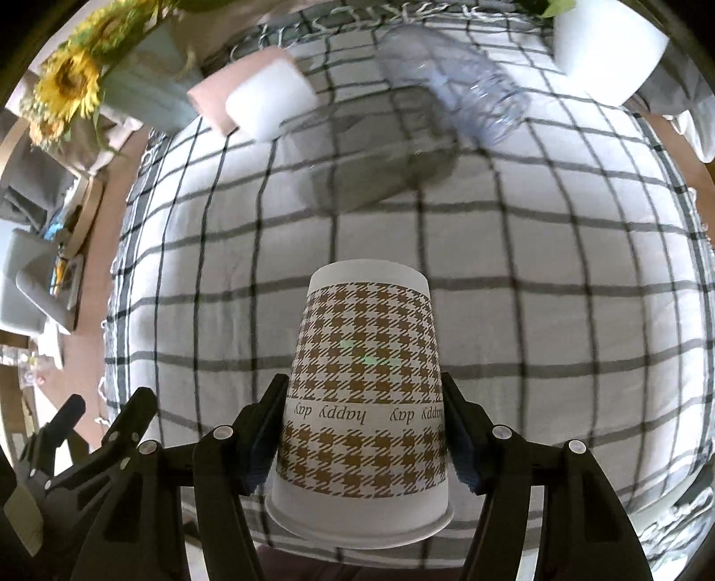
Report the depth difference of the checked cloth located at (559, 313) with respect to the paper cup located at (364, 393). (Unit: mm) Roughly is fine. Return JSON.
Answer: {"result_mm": 67}
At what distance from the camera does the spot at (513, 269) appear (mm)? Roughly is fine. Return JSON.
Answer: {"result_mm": 154}
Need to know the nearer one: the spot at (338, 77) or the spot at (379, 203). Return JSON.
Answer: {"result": "spot at (379, 203)"}
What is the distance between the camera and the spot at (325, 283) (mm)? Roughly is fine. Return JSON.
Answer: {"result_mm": 98}
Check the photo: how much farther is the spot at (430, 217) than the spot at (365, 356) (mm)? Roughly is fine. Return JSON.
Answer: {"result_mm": 91}
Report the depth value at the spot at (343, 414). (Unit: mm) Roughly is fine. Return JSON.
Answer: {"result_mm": 74}
